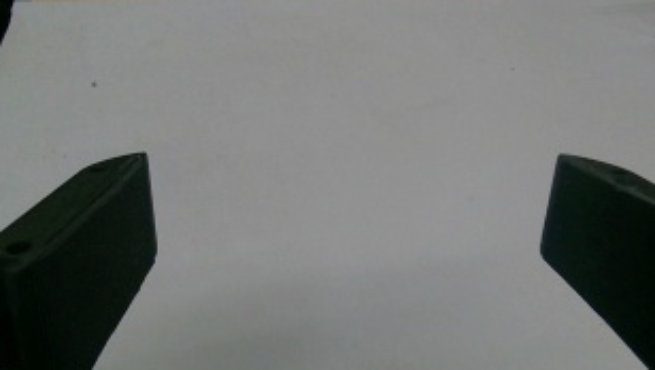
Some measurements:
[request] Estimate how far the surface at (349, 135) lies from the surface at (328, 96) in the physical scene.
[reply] 4cm
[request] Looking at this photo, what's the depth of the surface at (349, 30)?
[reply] 35cm
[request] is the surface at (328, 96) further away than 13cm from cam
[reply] yes
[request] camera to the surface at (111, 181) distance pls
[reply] 8cm
